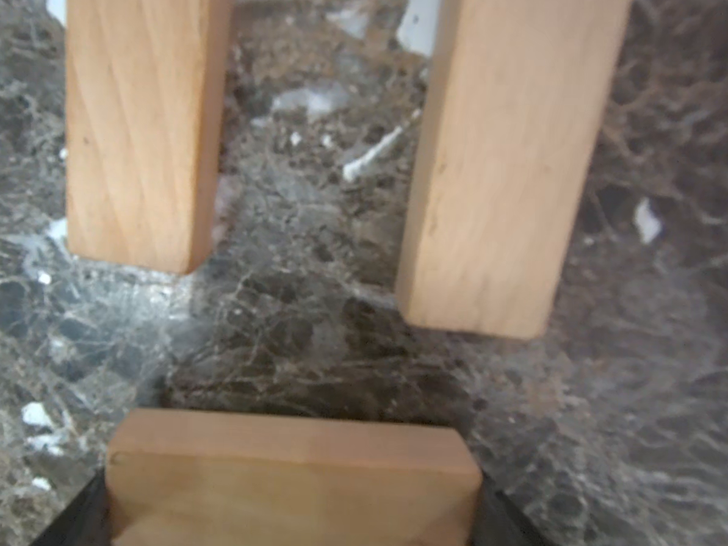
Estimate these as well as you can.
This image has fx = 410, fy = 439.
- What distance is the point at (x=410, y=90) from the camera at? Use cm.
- 8.1 centimeters
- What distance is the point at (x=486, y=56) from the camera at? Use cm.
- 6.7 centimeters
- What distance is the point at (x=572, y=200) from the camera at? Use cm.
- 7.4 centimeters
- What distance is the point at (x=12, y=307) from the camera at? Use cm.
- 8.5 centimeters
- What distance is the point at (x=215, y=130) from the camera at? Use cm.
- 7.5 centimeters
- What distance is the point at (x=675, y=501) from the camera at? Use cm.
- 11.2 centimeters
